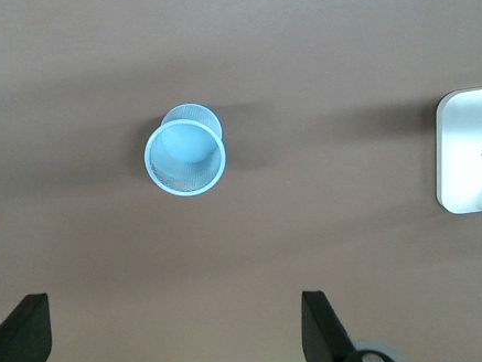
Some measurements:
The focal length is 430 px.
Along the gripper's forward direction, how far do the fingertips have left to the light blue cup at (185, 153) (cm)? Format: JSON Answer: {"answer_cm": 40}
